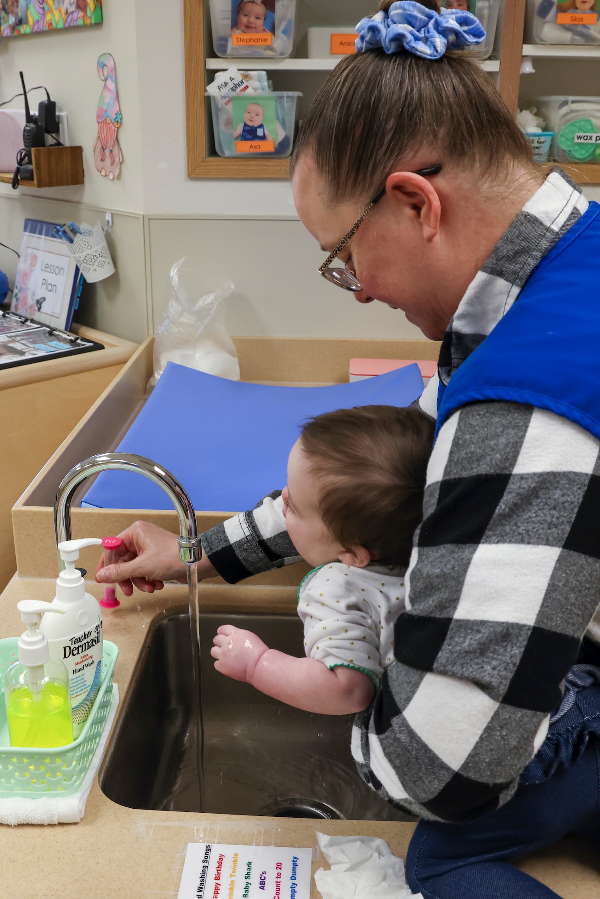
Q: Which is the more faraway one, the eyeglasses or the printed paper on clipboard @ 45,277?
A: printed paper on clipboard
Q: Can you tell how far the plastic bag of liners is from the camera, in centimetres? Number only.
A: 201
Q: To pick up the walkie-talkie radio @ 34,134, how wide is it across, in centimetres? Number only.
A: 7
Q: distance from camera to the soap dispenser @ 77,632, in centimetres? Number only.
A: 117
